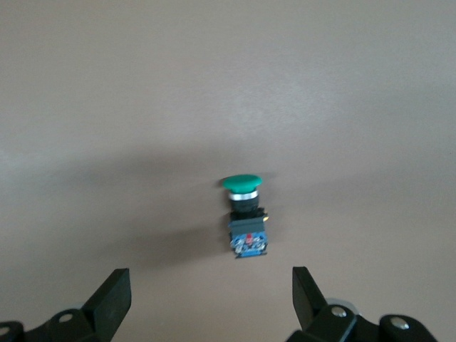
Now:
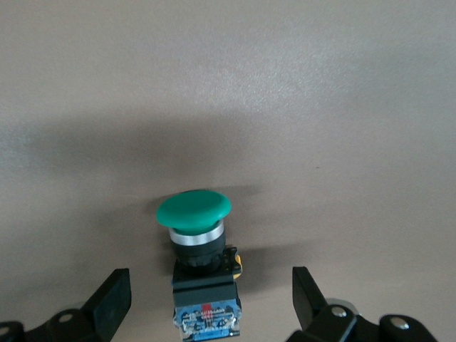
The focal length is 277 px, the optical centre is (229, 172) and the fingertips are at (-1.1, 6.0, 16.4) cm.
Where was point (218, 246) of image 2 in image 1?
[255, 201]
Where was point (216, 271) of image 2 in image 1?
[254, 216]
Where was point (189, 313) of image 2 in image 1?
[239, 239]
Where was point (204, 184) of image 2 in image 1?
[245, 172]
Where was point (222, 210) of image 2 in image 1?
[257, 182]
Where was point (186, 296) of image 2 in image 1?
[238, 229]
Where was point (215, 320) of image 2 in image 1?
[253, 244]
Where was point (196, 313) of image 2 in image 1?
[243, 239]
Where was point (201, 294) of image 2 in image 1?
[246, 228]
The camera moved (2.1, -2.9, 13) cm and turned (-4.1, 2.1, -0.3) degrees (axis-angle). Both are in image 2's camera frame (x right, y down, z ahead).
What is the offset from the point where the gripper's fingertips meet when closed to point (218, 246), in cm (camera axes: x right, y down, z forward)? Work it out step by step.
Same point in image 1: (255, 201)
Lens distortion: small
With the camera's turn undone = (255, 201) rotated by (4.1, -2.1, 0.3) degrees = (245, 181)
Disparity in y = 181 − 246 = -65 px
Pixels from centre = 181 − 172 = 9 px
Depth = (focal length × move down − pixels from centre × move ahead) / disparity = (277 × (-2.9) − 9 × 13) / (-65) = (-803.3 − 117) / (-65) = -920.3 / (-65) = 14.2 cm
Right of the camera = (x − centre x) × depth / focal length = (218 − 229) × 14.2 / 277 = -0.6 cm
Down from the camera = (y − centre y) × depth / focal length = (246 − 172) × 14.2 / 277 = 3.8 cm
Offset = (right, down, depth) − fingertips = (-0.6, 3.8, 14.2) − (-1.1, 6.0, 16.4) = (0.5, -2.2, -2.2) cm
Would the fingertips close on that exact spot? no
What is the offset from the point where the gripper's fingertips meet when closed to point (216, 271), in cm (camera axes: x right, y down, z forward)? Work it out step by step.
Same point in image 1: (254, 216)
Lens distortion: small
With the camera's turn undone = (254, 216) rotated by (4.1, -2.1, 0.3) degrees = (243, 196)
Disparity in y = 196 − 271 = -75 px
Pixels from centre = 196 − 172 = 24 px
Depth = (focal length × move down − pixels from centre × move ahead) / disparity = (277 × (-2.9) − 24 × 13) / (-75) = (-803.3 − 312) / (-75) = -1115.3 / (-75) = 14.9 cm
Right of the camera = (x − centre x) × depth / focal length = (216 − 229) × 14.9 / 277 = -0.7 cm
Down from the camera = (y − centre y) × depth / focal length = (271 − 172) × 14.9 / 277 = 5.3 cm
Offset = (right, down, depth) − fingertips = (-0.7, 5.3, 14.9) − (-1.1, 6.0, 16.4) = (0.4, -0.7, -1.5) cm
Would the fingertips close on that exact spot? yes
